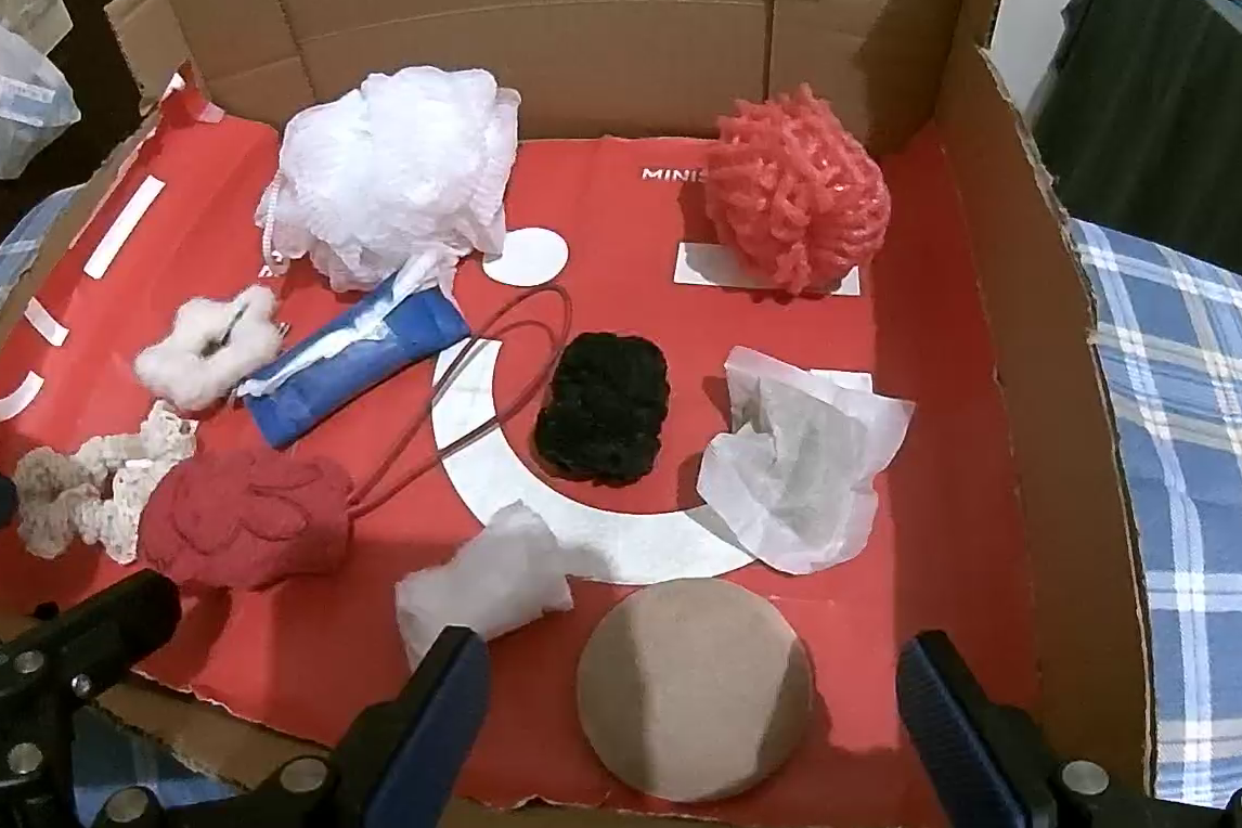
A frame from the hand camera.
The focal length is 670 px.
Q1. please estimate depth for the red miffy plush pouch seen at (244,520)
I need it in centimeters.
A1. 14.6

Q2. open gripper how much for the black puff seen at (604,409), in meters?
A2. 0.033

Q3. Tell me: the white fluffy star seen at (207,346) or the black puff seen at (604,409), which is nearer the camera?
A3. black puff

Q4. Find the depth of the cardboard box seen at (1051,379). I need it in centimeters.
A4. 13.5

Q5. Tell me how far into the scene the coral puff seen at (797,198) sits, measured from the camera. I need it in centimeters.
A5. 17.9

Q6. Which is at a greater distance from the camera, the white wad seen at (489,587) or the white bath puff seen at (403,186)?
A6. white bath puff

